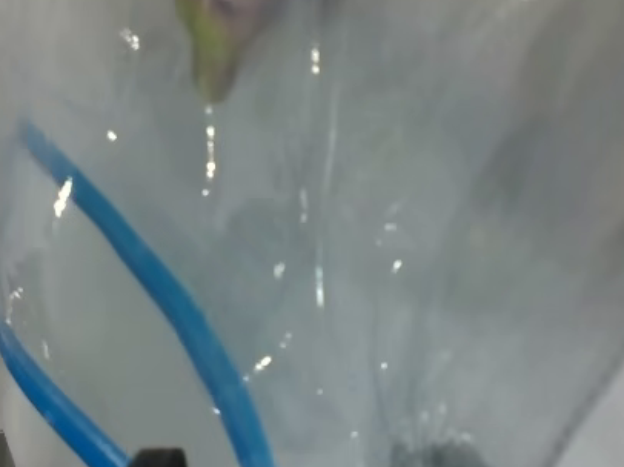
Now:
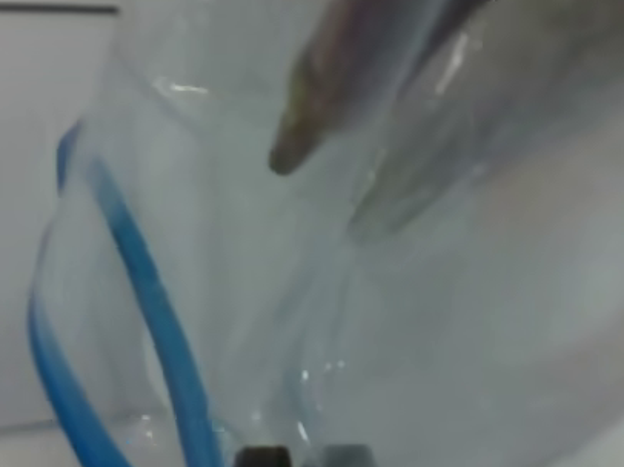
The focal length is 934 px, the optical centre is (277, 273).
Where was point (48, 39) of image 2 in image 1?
out of view
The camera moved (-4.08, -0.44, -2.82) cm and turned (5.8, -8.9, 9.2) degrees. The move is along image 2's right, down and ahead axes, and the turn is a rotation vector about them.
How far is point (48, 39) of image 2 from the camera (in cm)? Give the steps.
In image 1: out of view, so can't triangulate
Depth ~ 79.8 cm
